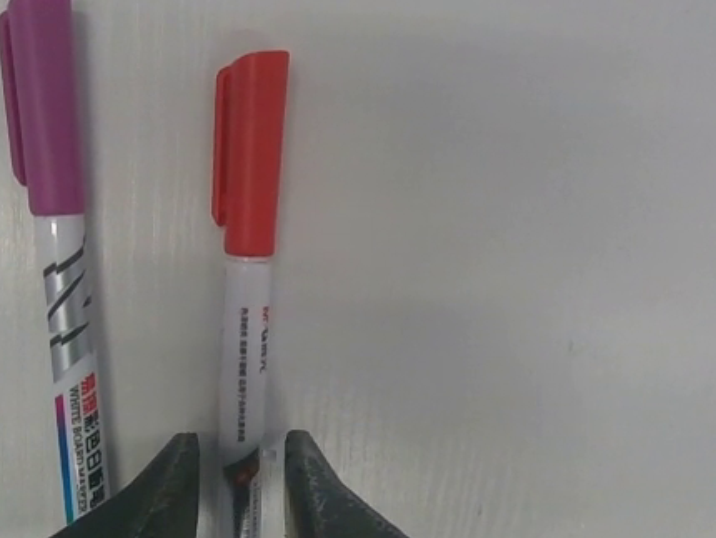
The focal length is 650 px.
How far do the arm's fingertips sit from the red cap located at (248, 97)? I need it in metres. Just the number.
0.075
Would a 0.02 metres advance of the TCP along its approach vector fall short of the magenta-capped pen?
Yes.
what sideways move puts the gripper in line with the magenta-capped pen? I need it in metres. Just the number. Positive means right.
-0.037
